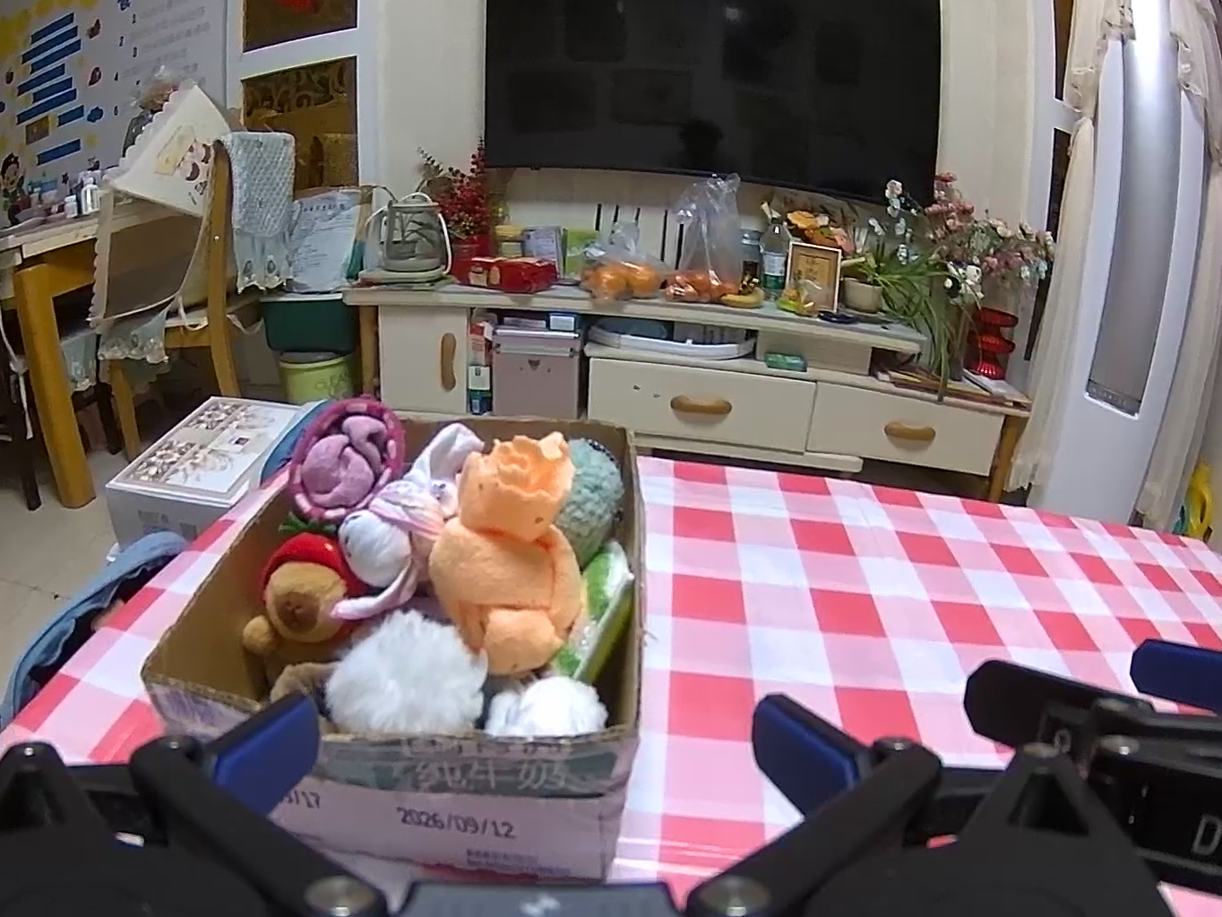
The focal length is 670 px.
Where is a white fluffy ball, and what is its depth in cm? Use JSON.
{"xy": [405, 673], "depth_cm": 25.2}
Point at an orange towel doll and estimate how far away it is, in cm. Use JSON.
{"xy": [508, 561], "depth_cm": 28.9}
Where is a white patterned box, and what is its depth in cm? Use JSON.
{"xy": [203, 462], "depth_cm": 63.7}
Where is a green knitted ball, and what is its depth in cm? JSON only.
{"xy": [593, 485], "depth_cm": 35.2}
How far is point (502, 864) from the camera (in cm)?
26.4
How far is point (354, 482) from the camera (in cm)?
32.7
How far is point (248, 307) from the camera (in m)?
1.555
